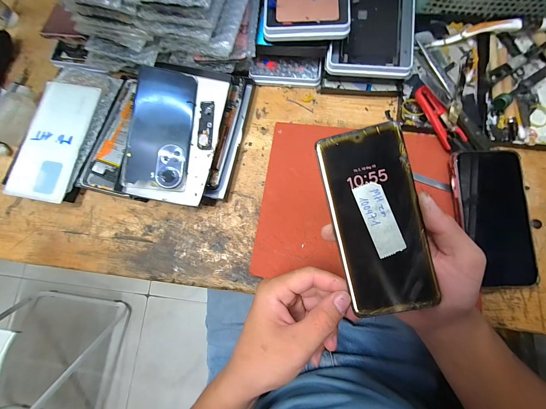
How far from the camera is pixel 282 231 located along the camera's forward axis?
294 mm

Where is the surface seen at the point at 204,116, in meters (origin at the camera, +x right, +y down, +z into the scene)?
(-0.089, -0.115, 0.312)

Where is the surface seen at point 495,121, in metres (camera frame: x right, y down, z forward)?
(0.277, -0.103, 0.298)

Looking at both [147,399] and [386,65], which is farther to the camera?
[147,399]

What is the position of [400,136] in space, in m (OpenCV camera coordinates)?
(0.107, -0.057, 0.202)

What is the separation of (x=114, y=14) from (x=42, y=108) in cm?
16.1

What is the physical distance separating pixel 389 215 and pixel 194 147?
23.8 centimetres

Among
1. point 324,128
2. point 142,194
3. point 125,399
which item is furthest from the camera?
point 125,399

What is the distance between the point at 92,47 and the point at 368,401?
56.8 cm

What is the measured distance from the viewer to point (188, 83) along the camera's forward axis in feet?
1.027

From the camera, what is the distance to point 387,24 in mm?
306

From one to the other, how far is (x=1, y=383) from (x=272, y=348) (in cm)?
131.7

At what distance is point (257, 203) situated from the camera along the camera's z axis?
0.309 m

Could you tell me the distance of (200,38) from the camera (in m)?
0.270

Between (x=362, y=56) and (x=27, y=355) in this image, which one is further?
(x=27, y=355)

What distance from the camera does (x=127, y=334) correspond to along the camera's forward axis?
3.081ft

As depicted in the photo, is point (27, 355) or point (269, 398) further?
point (27, 355)

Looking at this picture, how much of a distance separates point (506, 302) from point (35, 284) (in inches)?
56.41

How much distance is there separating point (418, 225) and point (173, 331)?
3.535ft

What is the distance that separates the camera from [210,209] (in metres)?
0.312

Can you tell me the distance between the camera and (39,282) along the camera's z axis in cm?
98.4

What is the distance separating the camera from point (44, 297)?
3.222 feet

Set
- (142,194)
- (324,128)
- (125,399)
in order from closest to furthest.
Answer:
(142,194), (324,128), (125,399)
